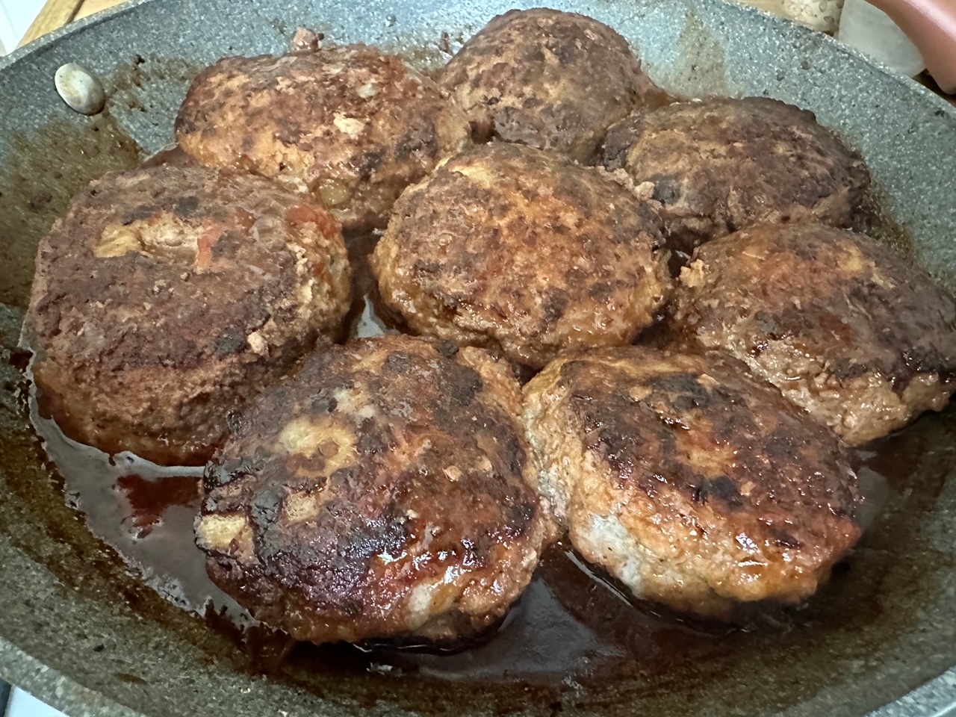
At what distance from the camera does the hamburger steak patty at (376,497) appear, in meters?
0.289
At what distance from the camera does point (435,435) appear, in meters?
0.303
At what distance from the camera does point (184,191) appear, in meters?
0.356
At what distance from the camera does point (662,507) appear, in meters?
0.291
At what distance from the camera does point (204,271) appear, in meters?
0.336
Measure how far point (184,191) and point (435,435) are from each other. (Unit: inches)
4.9
